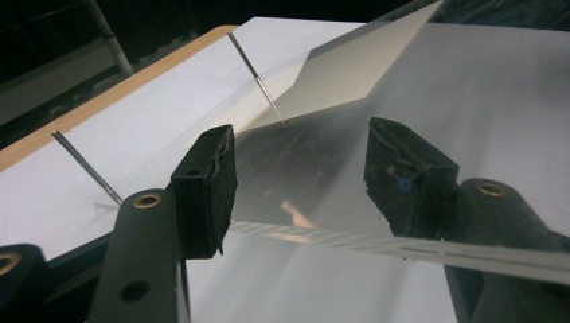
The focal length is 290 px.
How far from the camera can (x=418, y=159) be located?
0.075 m

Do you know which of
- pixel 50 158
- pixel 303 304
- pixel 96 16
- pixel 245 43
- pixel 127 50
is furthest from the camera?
pixel 127 50

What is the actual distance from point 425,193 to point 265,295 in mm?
138

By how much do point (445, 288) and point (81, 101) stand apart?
2.290 metres

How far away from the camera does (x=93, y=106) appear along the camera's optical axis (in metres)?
0.442

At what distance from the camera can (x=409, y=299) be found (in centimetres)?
16.4

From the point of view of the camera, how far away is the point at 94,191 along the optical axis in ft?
0.886

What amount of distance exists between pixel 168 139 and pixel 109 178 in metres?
0.069

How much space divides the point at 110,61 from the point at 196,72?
1570mm

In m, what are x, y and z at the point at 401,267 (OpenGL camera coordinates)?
(0.072, -0.065, -0.178)

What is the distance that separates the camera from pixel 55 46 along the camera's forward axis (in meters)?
1.667

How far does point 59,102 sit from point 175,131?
1.975 meters

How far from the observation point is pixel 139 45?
2181 mm

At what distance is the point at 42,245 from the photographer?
231 mm

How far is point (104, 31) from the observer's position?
60.96 inches

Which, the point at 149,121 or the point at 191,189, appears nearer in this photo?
the point at 191,189

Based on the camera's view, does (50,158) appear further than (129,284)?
Yes

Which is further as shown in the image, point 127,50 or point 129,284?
point 127,50

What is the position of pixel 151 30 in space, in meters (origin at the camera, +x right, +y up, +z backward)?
(-1.024, 1.009, -2.235)

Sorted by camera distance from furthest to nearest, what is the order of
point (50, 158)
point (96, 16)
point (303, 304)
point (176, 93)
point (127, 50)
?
1. point (127, 50)
2. point (96, 16)
3. point (176, 93)
4. point (50, 158)
5. point (303, 304)

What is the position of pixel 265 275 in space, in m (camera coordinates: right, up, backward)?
(-0.012, -0.074, -0.187)

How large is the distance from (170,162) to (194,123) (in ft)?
0.212

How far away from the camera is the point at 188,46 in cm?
57.6
